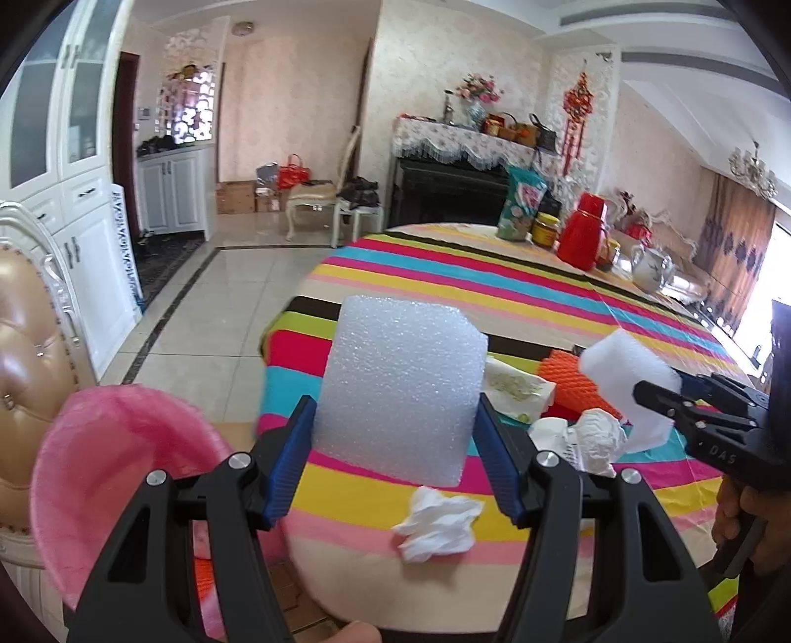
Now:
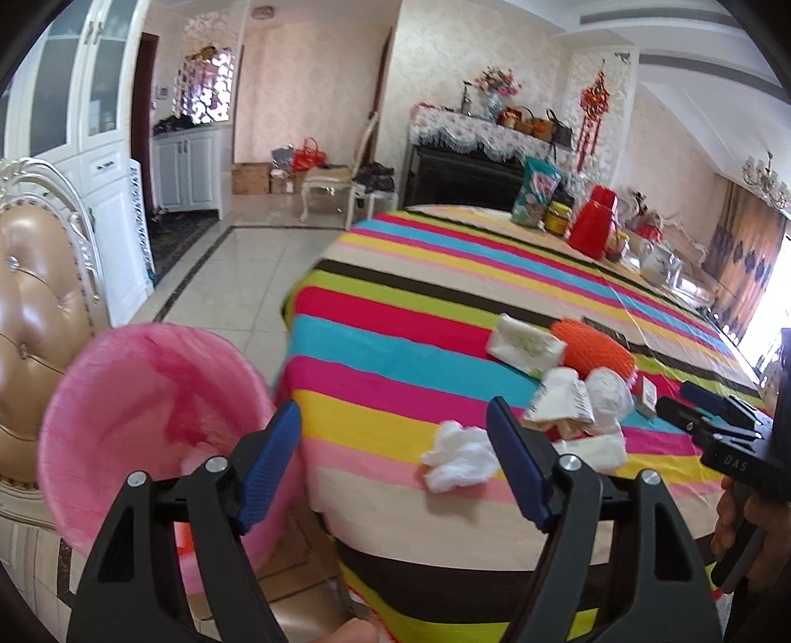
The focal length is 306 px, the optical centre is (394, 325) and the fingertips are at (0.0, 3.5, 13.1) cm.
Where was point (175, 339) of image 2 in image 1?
[144, 401]
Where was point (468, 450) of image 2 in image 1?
[443, 524]
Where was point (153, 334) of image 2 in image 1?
[123, 397]
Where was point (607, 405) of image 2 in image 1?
[599, 451]
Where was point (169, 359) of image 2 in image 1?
[141, 420]
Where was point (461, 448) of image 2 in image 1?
[436, 521]
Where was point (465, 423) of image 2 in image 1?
[443, 486]
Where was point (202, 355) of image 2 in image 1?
[172, 418]
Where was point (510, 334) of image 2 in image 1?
[495, 378]
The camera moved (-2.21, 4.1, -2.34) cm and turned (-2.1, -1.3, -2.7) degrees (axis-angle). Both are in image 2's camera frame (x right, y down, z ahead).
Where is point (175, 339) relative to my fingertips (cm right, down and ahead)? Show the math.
Same point in image 1: (144, 401)
Lens distortion: too large to triangulate
Estimated depth ≈ 24.9 cm
Right of the camera ≈ -22.0 cm
Down from the camera ≈ 1.4 cm
From the fingertips = (right, down, depth) − fingertips = (-22.0, 1.4, 24.9) − (0.0, 3.5, 13.1) = (-22.0, -2.1, 11.8) cm
Between the fingers? no
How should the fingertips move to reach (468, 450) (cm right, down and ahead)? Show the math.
Same point in image 1: (443, 524)
Lens distortion: too large to triangulate
Estimated depth ≈ 20.5 cm
Right of the camera ≈ 5.5 cm
Down from the camera ≈ 9.1 cm
From the fingertips = (right, down, depth) − fingertips = (5.5, 9.1, 20.5) − (0.0, 3.5, 13.1) = (5.5, 5.6, 7.4) cm
Between the fingers? no
